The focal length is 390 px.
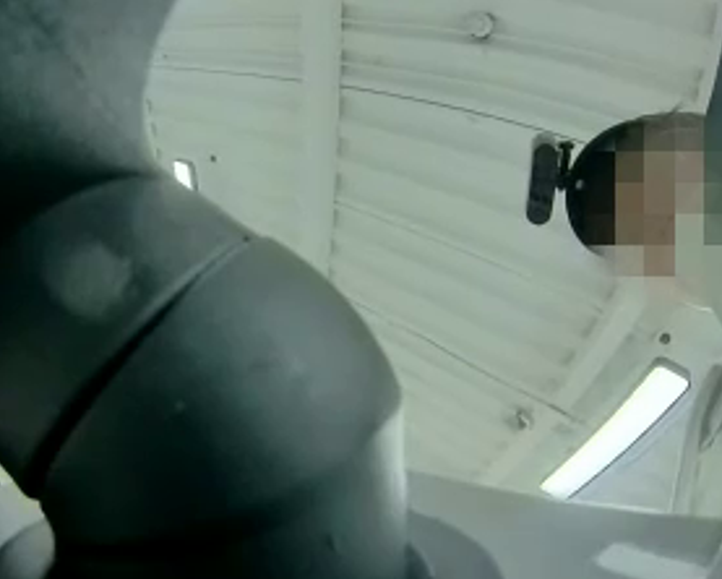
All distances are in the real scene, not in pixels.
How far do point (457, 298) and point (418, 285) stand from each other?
23.7cm

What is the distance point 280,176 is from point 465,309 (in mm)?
1426

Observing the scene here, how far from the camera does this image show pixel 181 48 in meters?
2.332

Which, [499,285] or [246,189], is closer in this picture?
[499,285]

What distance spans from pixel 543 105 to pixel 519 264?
73.5 centimetres

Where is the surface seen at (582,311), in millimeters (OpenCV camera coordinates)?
(1052, 111, 1893)

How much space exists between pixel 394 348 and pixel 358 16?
2009 millimetres

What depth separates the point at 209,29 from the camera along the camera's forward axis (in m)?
2.135

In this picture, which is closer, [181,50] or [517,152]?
[517,152]

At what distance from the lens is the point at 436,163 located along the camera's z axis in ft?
6.335

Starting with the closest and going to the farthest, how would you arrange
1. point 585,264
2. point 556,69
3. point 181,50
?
point 556,69 → point 585,264 → point 181,50

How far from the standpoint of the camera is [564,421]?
222.9 cm

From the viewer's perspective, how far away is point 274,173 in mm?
2550

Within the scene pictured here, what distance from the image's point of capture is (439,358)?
2.567 meters

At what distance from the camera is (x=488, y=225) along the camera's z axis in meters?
1.954

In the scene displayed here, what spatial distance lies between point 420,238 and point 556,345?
886 mm

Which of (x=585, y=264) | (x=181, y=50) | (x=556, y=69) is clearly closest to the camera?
(x=556, y=69)

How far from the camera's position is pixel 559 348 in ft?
6.750

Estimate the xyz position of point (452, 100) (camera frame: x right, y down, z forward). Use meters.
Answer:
(0.444, -0.829, 1.723)

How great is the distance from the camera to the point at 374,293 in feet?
8.591

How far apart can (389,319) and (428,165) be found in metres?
1.071

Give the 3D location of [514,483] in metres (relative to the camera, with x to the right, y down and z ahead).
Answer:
(1.104, 1.309, 2.681)
